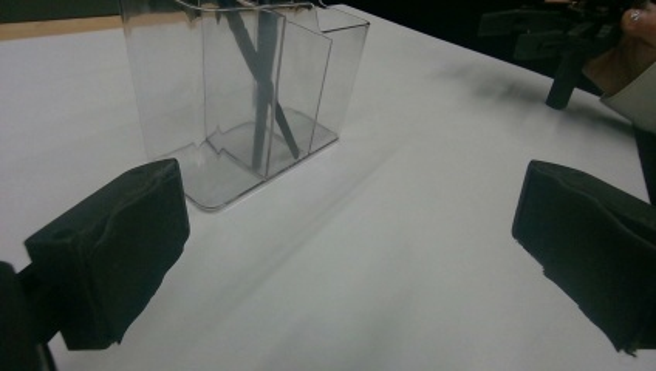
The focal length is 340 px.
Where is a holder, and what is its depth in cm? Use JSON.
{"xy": [245, 65], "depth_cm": 14.4}
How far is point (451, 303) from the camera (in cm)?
16.4
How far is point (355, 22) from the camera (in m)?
0.216
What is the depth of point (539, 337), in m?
0.158
